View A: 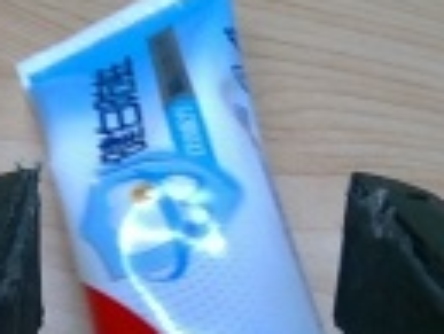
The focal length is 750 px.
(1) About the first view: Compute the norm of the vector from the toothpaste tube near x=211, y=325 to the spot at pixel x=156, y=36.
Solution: 8.4 centimeters
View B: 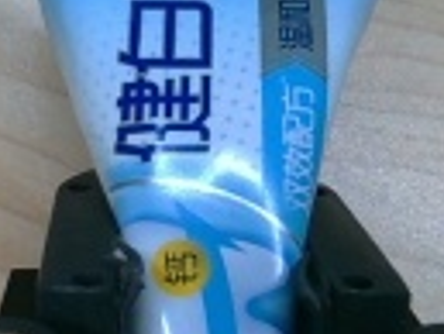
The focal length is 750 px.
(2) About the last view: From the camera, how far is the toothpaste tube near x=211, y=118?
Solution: 8.6 centimeters
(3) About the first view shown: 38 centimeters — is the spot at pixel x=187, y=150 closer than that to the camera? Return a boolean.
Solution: True
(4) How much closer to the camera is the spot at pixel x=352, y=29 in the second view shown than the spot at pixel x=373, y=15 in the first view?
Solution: 13.3 centimeters
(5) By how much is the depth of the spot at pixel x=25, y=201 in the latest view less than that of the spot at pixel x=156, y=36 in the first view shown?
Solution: 6.0 centimeters
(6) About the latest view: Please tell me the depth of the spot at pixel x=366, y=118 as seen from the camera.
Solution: 13.9 centimeters
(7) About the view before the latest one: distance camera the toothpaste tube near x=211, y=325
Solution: 12.9 centimeters
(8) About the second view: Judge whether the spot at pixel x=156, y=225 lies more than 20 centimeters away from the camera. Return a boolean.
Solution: False
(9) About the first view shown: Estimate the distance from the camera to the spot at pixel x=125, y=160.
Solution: 15.4 centimeters
